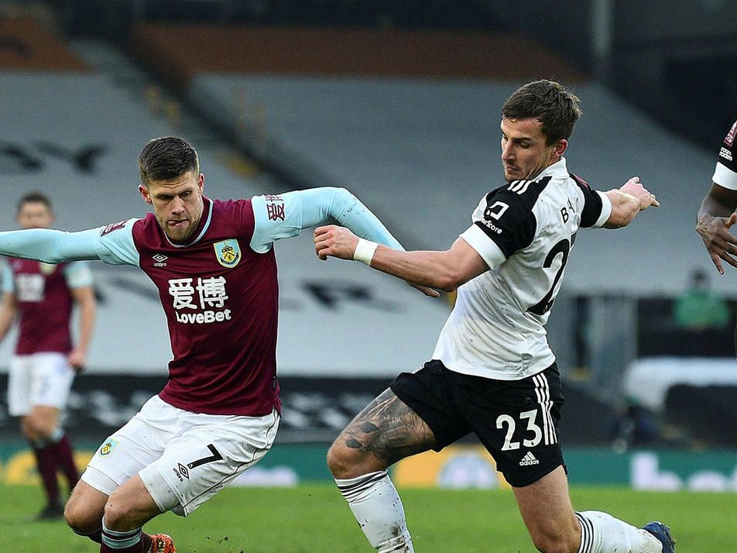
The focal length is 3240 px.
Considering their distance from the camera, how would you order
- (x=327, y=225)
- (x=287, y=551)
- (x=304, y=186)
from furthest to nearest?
1. (x=304, y=186)
2. (x=287, y=551)
3. (x=327, y=225)

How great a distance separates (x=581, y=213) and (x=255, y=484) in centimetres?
2040

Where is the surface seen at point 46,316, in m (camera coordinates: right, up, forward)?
(-2.45, -0.30, 24.63)

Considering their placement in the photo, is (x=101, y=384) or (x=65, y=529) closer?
(x=65, y=529)

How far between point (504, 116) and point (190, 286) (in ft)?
4.67

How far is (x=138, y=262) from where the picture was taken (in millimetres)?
13090

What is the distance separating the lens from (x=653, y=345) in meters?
39.0

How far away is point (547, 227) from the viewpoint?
1248cm

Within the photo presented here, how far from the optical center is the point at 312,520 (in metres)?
24.8

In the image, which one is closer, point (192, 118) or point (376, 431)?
point (376, 431)

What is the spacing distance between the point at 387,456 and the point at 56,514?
1136cm

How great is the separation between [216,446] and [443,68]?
45.2m

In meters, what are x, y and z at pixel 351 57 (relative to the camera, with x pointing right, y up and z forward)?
(-0.30, 3.94, 58.49)

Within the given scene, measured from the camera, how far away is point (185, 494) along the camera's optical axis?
12929 mm

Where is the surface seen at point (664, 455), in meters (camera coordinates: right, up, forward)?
(3.13, -1.89, 34.40)

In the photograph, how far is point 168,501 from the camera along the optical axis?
12.9 meters

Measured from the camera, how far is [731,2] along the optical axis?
5258 centimetres

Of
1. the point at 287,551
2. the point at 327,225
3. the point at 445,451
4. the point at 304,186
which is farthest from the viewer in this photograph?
the point at 304,186

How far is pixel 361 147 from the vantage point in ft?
173

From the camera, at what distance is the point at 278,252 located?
47.7m

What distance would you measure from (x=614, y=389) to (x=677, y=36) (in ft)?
56.5

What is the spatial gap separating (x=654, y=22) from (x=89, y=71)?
32.4 ft

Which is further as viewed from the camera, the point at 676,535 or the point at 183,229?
the point at 676,535
